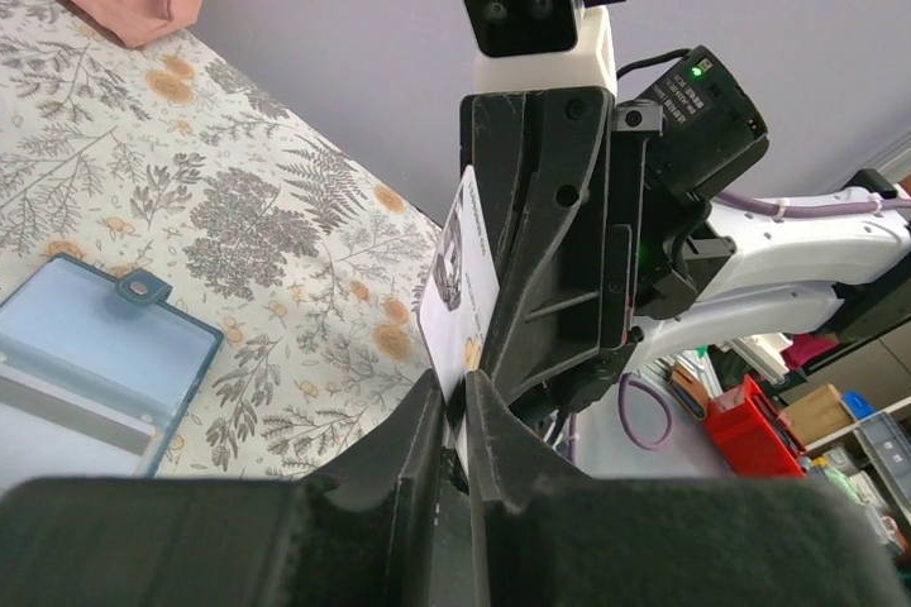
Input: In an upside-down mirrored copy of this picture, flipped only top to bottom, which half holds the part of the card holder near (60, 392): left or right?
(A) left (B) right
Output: (A)
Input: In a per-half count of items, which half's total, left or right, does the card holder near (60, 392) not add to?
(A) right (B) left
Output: (A)
